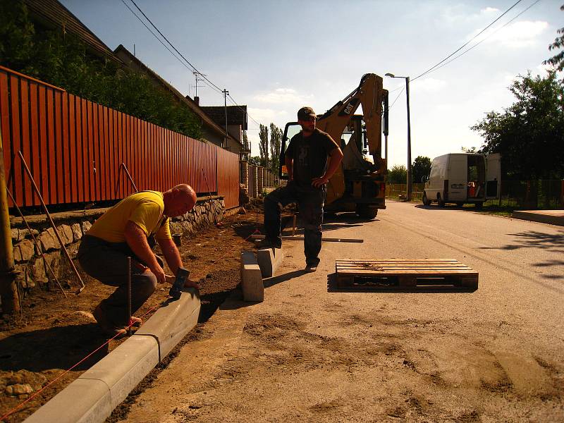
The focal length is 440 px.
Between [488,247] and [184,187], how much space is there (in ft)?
20.7

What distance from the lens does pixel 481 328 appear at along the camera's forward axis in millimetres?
3490

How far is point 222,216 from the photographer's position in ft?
45.3

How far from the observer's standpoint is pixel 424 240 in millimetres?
8977

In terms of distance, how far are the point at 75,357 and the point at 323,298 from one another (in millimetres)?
2343

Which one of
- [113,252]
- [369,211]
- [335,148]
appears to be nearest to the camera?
[113,252]

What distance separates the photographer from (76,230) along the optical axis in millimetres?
5512

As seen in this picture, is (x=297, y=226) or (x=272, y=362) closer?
(x=272, y=362)

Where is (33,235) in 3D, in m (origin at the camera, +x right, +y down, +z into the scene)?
(-2.57, 0.24, 4.51)

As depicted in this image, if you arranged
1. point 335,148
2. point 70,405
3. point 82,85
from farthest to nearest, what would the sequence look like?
1. point 82,85
2. point 335,148
3. point 70,405

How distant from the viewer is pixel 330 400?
7.92 feet

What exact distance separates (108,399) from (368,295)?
294cm

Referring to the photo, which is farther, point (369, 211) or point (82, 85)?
point (369, 211)

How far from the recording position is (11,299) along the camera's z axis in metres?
3.84

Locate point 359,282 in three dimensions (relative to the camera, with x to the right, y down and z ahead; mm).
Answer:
(895, 814, 5008)

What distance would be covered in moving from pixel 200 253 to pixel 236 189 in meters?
9.55

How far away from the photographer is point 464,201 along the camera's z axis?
72.6ft

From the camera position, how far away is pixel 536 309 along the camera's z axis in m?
4.00

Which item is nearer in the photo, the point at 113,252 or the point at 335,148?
the point at 113,252

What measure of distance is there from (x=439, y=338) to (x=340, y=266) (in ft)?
6.49

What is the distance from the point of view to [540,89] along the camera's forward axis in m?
23.9

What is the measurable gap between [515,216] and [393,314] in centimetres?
1417

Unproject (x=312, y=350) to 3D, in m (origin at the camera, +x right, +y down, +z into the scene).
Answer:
(0.22, 0.99, 3.10)
